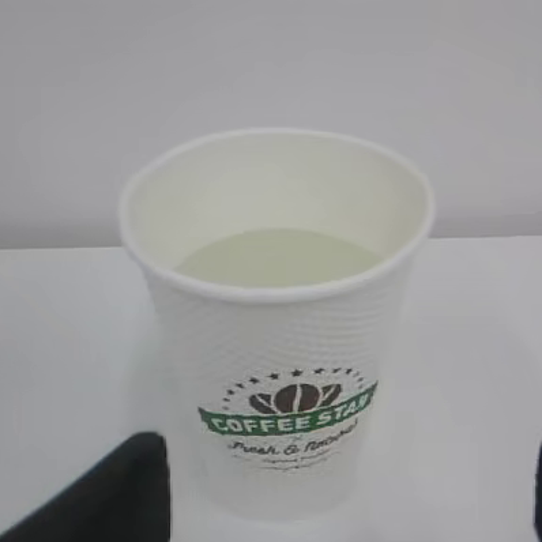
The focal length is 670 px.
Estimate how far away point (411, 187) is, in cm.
20.0
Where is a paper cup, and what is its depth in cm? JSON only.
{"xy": [275, 364], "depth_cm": 17.4}
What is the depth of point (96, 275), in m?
0.353
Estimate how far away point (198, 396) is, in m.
0.196
